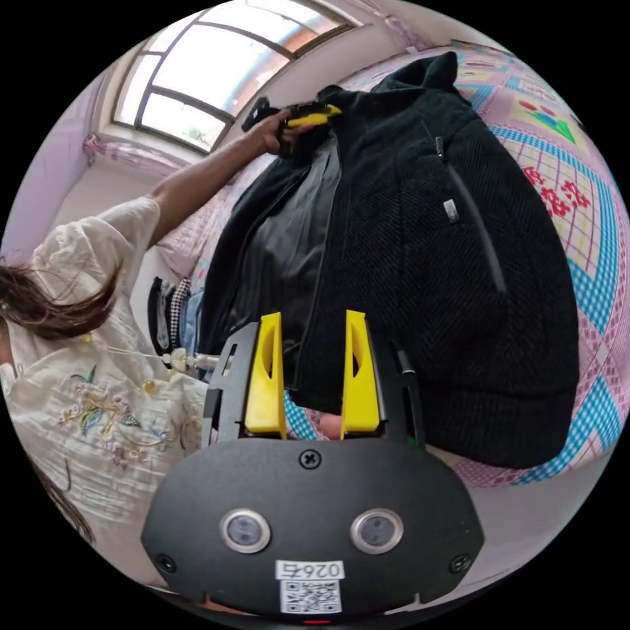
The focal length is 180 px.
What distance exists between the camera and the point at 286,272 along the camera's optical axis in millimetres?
314

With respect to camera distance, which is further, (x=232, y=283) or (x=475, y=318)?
(x=232, y=283)

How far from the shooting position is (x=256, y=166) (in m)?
1.087

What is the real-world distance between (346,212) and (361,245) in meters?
0.075

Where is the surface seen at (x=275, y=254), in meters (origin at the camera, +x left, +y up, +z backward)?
(0.078, 0.131, -0.350)

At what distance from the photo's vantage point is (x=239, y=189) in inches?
46.91

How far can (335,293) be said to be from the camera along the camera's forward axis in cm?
23.1

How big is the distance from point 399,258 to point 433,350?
0.332 feet

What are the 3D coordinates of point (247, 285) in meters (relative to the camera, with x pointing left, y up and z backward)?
(0.156, 0.081, -0.404)

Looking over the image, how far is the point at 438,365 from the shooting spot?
0.138 metres

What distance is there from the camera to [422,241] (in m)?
0.162

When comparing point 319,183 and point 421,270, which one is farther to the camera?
point 319,183

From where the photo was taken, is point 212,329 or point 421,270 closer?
point 421,270

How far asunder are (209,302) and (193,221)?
70.77 inches

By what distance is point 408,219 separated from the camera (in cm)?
17.5

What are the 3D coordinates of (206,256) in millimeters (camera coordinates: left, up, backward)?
(886, 520, -1300)

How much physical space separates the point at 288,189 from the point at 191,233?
1.814m

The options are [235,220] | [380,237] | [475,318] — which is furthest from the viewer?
[235,220]

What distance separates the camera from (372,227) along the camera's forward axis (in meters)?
0.210

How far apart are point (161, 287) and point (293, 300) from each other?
40.48 inches

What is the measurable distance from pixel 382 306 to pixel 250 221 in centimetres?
43.1

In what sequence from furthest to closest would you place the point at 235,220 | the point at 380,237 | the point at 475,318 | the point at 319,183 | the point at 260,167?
the point at 260,167 > the point at 235,220 > the point at 319,183 > the point at 380,237 > the point at 475,318

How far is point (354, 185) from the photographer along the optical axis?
0.250 metres
